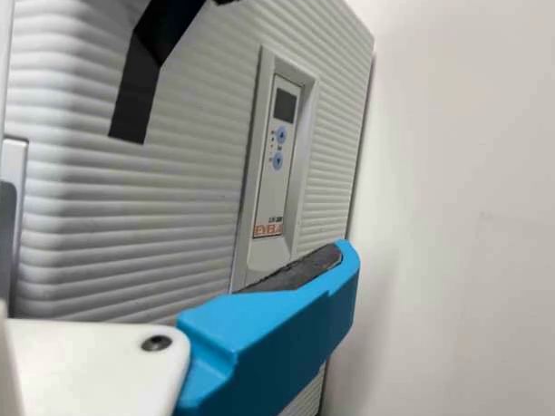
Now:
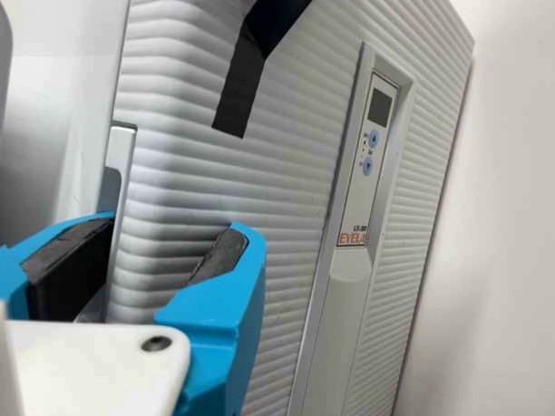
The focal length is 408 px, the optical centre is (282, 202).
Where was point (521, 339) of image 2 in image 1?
[430, 310]
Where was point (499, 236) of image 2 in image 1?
[405, 217]
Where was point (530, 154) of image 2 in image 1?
[427, 140]
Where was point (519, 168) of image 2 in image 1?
[418, 153]
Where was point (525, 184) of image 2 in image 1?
[424, 168]
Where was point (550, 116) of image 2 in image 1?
[441, 104]
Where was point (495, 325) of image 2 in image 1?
[407, 300]
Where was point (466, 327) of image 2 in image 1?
[383, 304]
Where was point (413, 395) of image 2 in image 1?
[340, 375]
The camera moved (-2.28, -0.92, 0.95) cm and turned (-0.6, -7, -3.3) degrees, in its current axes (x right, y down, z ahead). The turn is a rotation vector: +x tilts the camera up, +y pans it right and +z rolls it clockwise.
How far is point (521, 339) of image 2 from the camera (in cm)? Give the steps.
In image 1: (430, 310)
Lens distortion: small
Corrected for the turn = (430, 310) rotated by (0.6, 7, 3.3) degrees = (482, 321)
Disparity in x = 482 - 521 = -39 px
Pixels from centre = 482 - 282 = 200 px
Depth = (focal length * move right - pixels from centre * move ahead) / disparity = (408 * (-2.28) - 200 * 0.95) / (-39) = (-930.24 - 190) / (-39) = -1120.24 / (-39) = 28.7 cm
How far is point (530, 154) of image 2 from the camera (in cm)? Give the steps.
In image 1: (427, 140)
Lens distortion: small
Corrected for the turn = (427, 140) rotated by (0.6, 7, 3.3) degrees = (490, 143)
Disparity in x = 490 - 530 = -40 px
Pixels from centre = 490 - 282 = 208 px
Depth = (focal length * move right - pixels from centre * move ahead) / disparity = (408 * (-2.28) - 208 * 0.95) / (-40) = (-930.24 - 197.6) / (-40) = -1127.84 / (-40) = 28.2 cm
